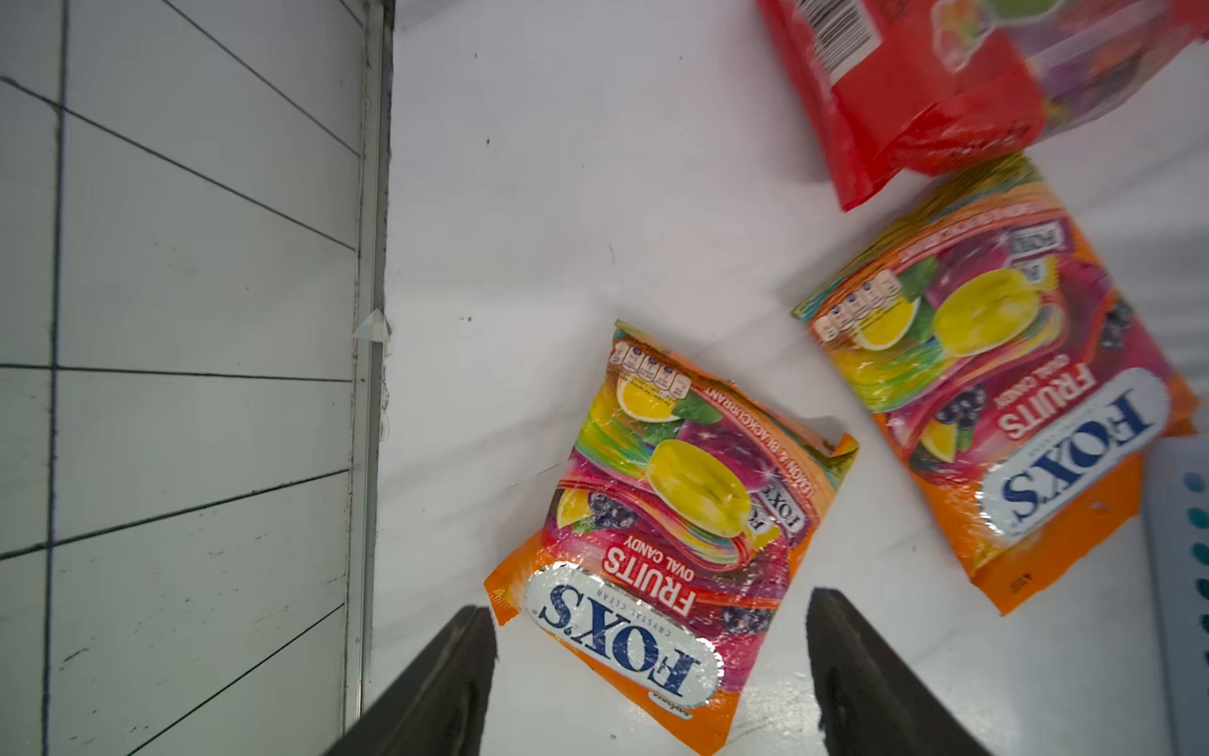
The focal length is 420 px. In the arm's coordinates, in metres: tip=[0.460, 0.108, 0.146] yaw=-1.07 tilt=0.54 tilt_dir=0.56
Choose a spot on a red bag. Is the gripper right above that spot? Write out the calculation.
Red bag: at (916, 85)
Going straight down, the gripper lands at: (630, 511)
Offset right in the image ≈ 0.113 m
Offset up in the image ≈ 0.164 m
Image right, in the arm's axes = (cos(yaw), sin(yaw)) = (cos(-1.07), sin(-1.07)) = (0.480, -0.877)
Image up, in the arm's axes = (-sin(yaw), cos(yaw)) = (0.877, 0.480)
Move = offset right * image right + offset up * image up = 0.113 * (0.480, -0.877) + 0.164 * (0.877, 0.480) = (0.198, -0.020) m
Target = tip + move = (0.460, 0.108) + (0.198, -0.020) = (0.658, 0.088) m
Length of the move = sqrt(0.198^2 + (-0.020)^2) = 0.199 m
Lined up (within 0.02 m)? 0.199 >= 0.02, so no
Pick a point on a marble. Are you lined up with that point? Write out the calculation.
Marble: at (556, 196)
Going straight down, the gripper lands at: (630, 511)
Offset right in the image ≈ -0.040 m
Offset up in the image ≈ 0.154 m
Image right, in the arm's axes = (cos(yaw), sin(yaw)) = (cos(-1.07), sin(-1.07)) = (0.480, -0.877)
Image up, in the arm's axes = (-sin(yaw), cos(yaw)) = (0.877, 0.480)
Move = offset right * image right + offset up * image up = -0.040 * (0.480, -0.877) + 0.154 * (0.877, 0.480) = (0.116, 0.109) m
Target = tip + move = (0.460, 0.108) + (0.116, 0.109) = (0.576, 0.217) m
Length of the move = sqrt(0.116^2 + 0.109^2) = 0.159 m
Lined up (within 0.02 m)? 0.159 >= 0.02, so no
